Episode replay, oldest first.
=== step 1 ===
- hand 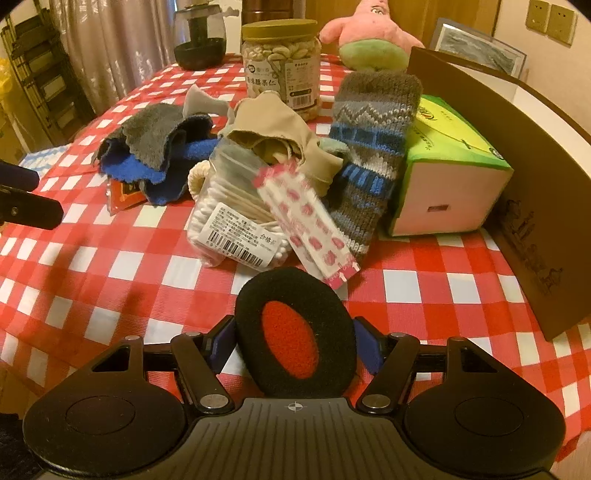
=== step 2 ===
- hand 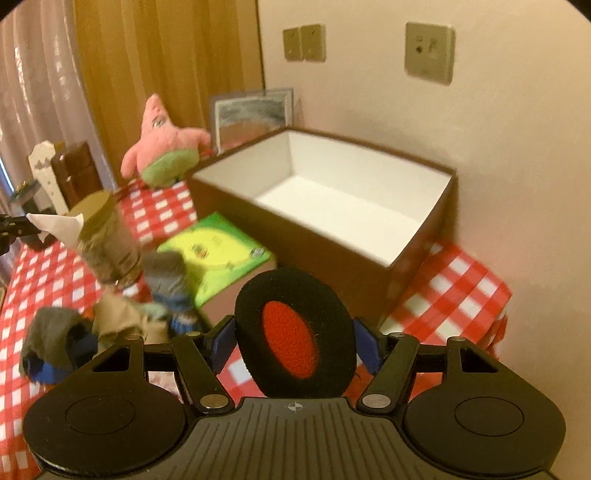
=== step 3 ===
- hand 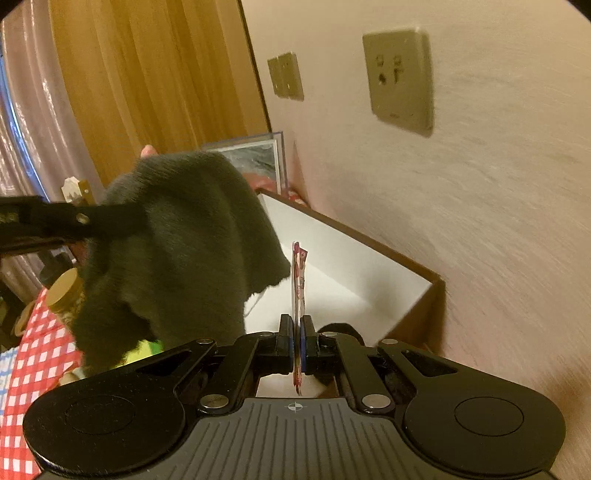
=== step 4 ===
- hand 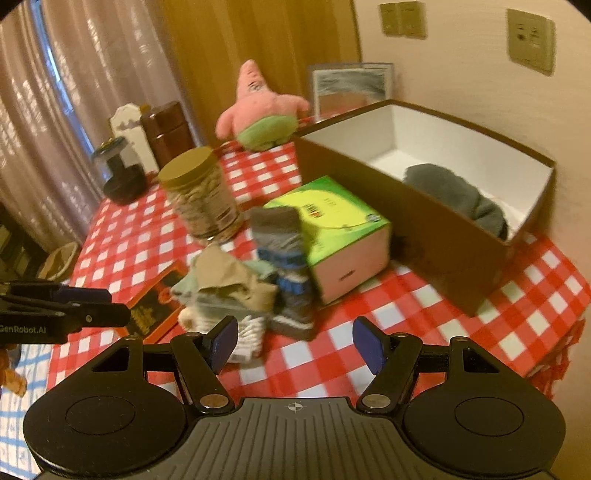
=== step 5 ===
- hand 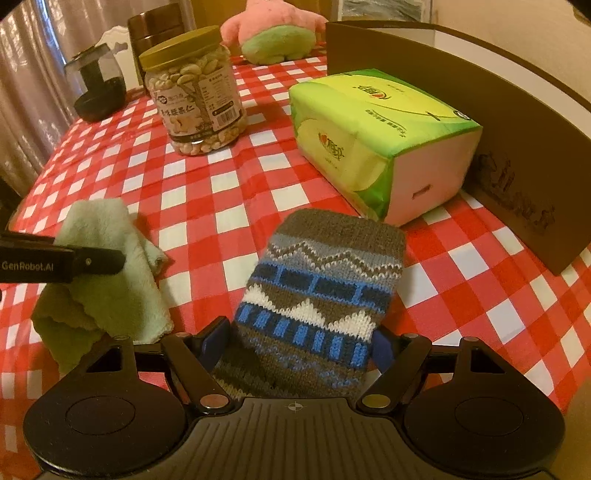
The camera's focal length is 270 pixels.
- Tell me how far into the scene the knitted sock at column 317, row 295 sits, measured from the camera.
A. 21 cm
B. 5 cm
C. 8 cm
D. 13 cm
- D
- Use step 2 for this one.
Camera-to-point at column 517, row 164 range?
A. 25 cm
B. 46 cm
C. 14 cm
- A
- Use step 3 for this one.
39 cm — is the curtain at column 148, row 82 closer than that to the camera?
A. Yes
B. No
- B
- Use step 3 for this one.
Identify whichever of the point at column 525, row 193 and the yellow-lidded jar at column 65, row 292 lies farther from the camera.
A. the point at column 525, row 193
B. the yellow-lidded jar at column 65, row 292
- B
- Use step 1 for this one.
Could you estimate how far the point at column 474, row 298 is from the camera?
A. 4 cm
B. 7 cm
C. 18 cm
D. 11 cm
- C
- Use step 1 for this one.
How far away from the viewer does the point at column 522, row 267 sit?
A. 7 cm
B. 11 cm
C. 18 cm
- C
